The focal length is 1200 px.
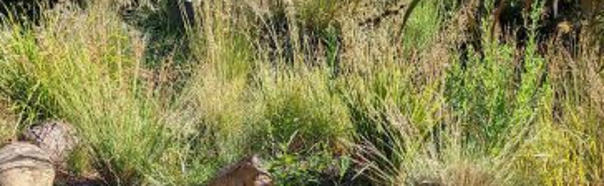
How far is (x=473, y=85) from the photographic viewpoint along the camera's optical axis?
5357 mm

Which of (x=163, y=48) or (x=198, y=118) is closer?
(x=198, y=118)

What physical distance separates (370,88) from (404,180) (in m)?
0.56

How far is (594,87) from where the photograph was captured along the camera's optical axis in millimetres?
4770

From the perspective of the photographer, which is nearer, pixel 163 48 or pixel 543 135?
pixel 543 135

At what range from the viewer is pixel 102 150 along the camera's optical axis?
554cm

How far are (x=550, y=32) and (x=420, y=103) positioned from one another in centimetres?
255

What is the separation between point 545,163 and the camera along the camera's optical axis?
4.94 meters

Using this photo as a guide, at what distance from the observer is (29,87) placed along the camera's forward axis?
659cm

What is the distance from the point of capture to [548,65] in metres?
5.84

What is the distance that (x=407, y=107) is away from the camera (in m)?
5.39

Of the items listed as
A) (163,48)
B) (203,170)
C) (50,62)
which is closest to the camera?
(203,170)

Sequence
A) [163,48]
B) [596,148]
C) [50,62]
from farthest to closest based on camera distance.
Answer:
[163,48]
[50,62]
[596,148]

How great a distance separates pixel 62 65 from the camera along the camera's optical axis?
20.9 ft

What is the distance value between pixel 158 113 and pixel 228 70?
1187mm

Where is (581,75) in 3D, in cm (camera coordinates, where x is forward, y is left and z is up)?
(542, -124, 8)

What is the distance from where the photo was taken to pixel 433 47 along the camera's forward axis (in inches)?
228

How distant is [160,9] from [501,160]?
4.93 meters

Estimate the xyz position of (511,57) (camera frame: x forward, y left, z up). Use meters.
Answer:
(6.13, -1.05, 0.18)

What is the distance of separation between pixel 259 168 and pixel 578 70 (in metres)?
1.64

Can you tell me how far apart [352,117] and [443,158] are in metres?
0.61

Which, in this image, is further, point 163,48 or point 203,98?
point 163,48

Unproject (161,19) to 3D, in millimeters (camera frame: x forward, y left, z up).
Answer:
(9420, 1108, 584)
